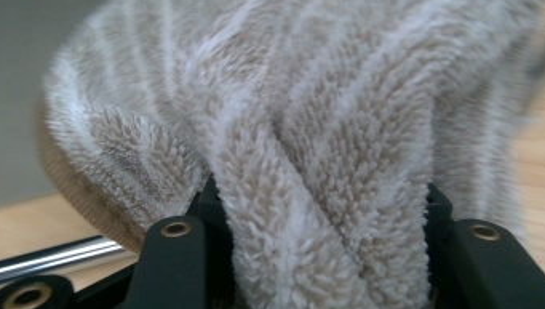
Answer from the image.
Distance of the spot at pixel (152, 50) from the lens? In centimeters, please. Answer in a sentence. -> From the lens, the spot at pixel (152, 50) is about 10.5 cm away.
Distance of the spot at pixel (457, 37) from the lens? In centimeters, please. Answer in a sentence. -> From the lens, the spot at pixel (457, 37) is about 7.4 cm away.
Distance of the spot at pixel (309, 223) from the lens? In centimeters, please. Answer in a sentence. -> From the lens, the spot at pixel (309, 223) is about 7.1 cm away.
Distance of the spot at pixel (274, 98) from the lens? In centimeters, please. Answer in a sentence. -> From the lens, the spot at pixel (274, 98) is about 8.7 cm away.
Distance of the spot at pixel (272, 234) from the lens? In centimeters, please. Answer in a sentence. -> From the lens, the spot at pixel (272, 234) is about 7.0 cm away.
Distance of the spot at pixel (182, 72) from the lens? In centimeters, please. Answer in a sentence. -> From the lens, the spot at pixel (182, 72) is about 9.8 cm away.
